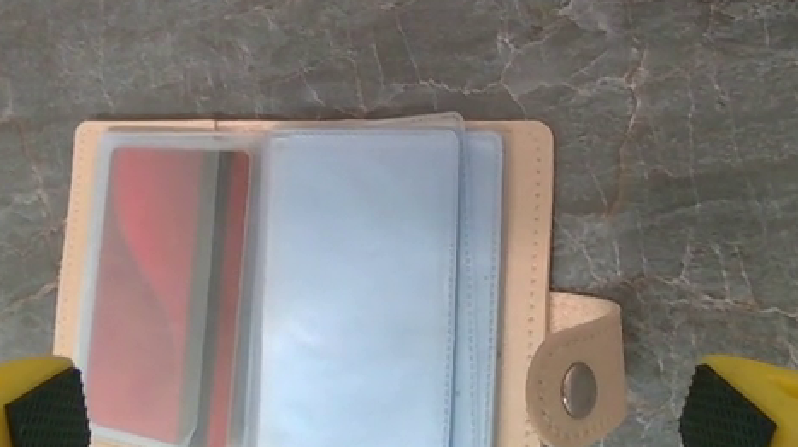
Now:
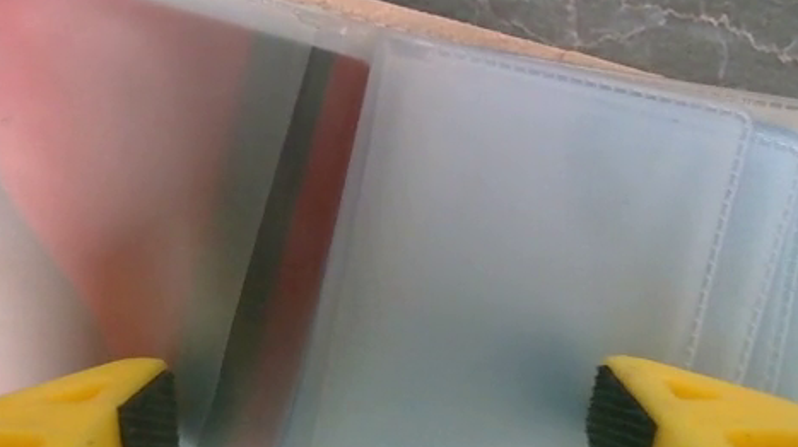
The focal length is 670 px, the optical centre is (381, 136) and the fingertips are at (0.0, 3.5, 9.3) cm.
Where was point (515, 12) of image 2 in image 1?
[336, 103]
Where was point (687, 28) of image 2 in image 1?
[415, 90]
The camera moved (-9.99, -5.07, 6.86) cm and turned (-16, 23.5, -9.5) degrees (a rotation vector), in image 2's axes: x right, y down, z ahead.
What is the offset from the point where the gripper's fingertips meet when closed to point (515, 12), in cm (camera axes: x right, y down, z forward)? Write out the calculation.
In image 1: (336, 103)
Lens distortion: small
Corrected for the turn = (336, 103) rotated by (16, -23.5, 9.5) degrees = (47, -146)
Shift in x = 47 - 515 = -468 px
Pixels from centre = 47 - 381 = -334 px
Depth = (focal length * move right - pixels from centre * move ahead) / shift = (670 * (-9.99) - (-334) * 6.86) / (-468) = (-6693.3 - (-2291.24)) / (-468) = -4402.06 / (-468) = 9.4 cm
Right of the camera = (x - centre x) * depth / focal length = (515 - 381) * 9.4 / 670 = 1.9 cm
Down from the camera = (y - centre y) * depth / focal length = (12 - 136) * 9.4 / 670 = -1.7 cm
Offset = (right, down, depth) - fingertips = (1.9, -1.7, 9.4) - (0.0, 3.5, 9.3) = (1.9, -5.2, 0.1) cm
Would the fingertips close on that exact spot? no
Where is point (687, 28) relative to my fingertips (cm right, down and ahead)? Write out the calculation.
In image 1: (415, 90)
Lens distortion: small
Corrected for the turn = (415, 90) rotated by (16, -23.5, 9.5) degrees = (147, -137)
Shift in x = 147 - 687 = -540 px
Pixels from centre = 147 - 381 = -234 px
Depth = (focal length * move right - pixels from centre * move ahead) / shift = (670 * (-9.99) - (-234) * 6.86) / (-540) = (-6693.3 - (-1605.24)) / (-540) = -5088.06 / (-540) = 9.4 cm
Right of the camera = (x - centre x) * depth / focal length = (687 - 381) * 9.4 / 670 = 4.3 cm
Down from the camera = (y - centre y) * depth / focal length = (28 - 136) * 9.4 / 670 = -1.5 cm
Offset = (right, down, depth) - fingertips = (4.3, -1.5, 9.4) - (0.0, 3.5, 9.3) = (4.3, -5.0, 0.1) cm
Would the fingertips close on that exact spot? no
